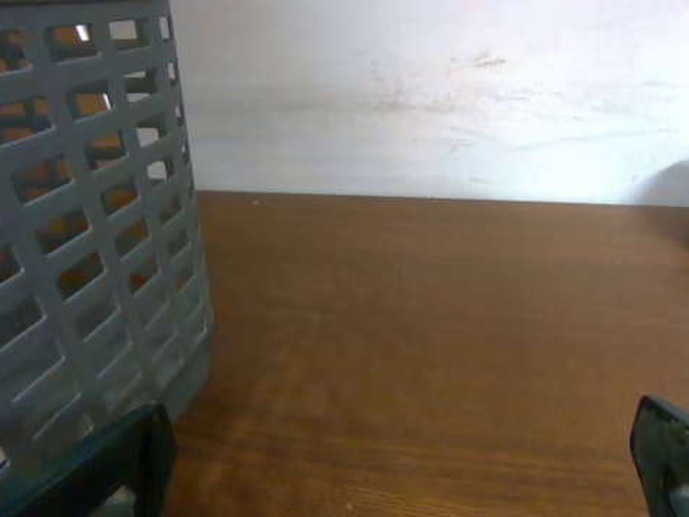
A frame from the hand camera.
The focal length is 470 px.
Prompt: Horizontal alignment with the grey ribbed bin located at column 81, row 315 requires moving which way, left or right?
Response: left

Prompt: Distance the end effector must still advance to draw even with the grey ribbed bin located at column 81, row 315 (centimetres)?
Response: 10.4 centimetres

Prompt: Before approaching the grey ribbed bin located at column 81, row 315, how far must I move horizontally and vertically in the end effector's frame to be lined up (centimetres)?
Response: 14.6 centimetres left, 4.2 centimetres down

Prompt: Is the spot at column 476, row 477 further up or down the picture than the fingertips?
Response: down

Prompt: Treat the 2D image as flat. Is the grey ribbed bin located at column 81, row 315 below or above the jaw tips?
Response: above

